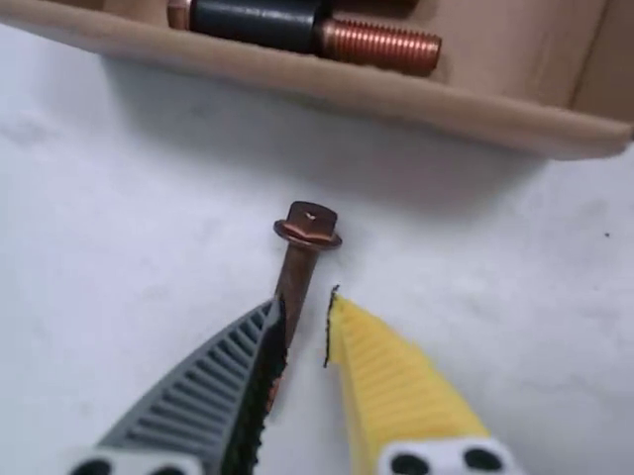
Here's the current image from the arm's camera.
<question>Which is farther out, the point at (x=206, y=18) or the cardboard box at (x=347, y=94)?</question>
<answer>the point at (x=206, y=18)</answer>
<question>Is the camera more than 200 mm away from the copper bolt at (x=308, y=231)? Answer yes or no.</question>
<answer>no</answer>
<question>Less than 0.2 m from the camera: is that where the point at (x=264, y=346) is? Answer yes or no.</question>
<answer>yes</answer>
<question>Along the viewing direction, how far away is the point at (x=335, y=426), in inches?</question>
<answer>6.0 in</answer>
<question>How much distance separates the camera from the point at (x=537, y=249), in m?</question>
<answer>0.128 m</answer>
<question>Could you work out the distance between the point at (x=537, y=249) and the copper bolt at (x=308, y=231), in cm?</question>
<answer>6.6 cm</answer>
